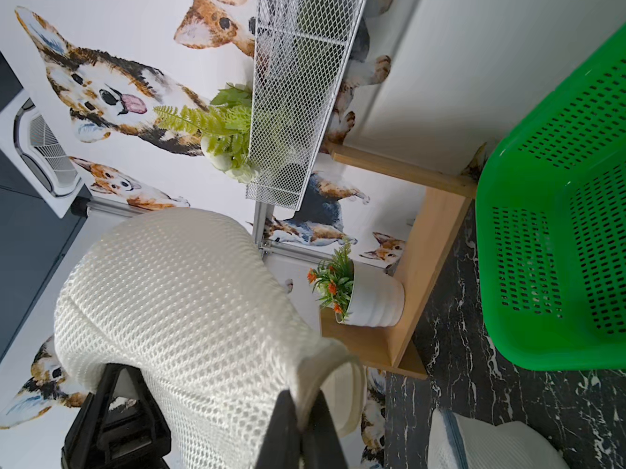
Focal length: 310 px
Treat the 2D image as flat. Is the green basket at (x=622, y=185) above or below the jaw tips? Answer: above
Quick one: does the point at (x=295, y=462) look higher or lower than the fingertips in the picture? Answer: lower
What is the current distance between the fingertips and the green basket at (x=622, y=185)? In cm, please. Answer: 44.3 cm
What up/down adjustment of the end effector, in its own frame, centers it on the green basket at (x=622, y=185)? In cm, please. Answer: down by 3.0 cm
